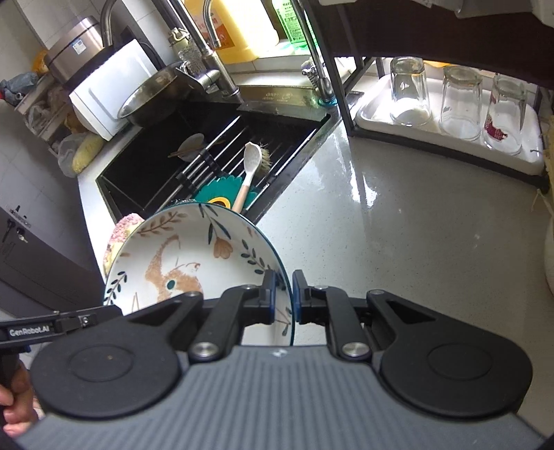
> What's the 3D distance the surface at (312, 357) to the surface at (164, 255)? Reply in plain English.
The Euclidean distance from the surface at (312, 357) to the surface at (164, 255) measures 19.7 cm.
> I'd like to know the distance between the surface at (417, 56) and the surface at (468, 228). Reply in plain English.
The distance of the surface at (417, 56) from the surface at (468, 228) is about 22.3 cm.
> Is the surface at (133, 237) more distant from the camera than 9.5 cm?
yes
